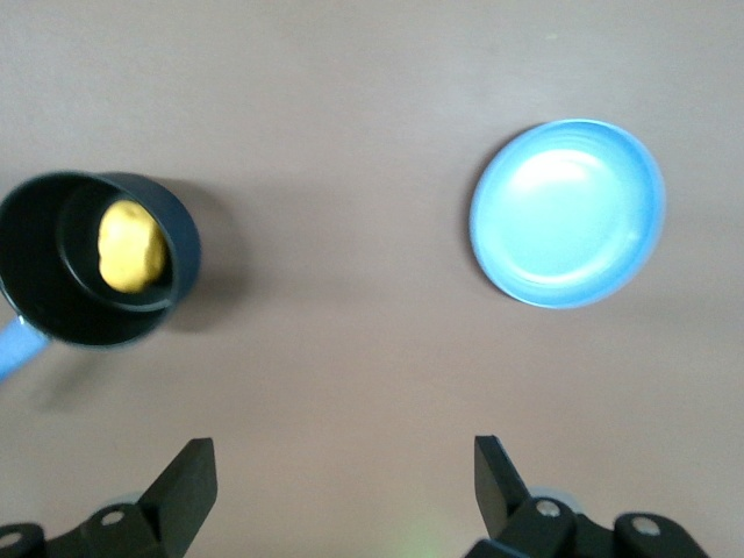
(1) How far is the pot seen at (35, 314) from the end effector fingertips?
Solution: About 41.2 centimetres
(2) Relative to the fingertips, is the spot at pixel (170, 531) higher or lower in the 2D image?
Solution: Lower
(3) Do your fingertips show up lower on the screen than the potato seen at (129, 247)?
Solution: Yes
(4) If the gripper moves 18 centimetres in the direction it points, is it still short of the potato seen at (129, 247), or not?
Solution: Yes
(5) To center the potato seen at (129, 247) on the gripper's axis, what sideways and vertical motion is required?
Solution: Left: 23.0 centimetres and up: 6.0 centimetres
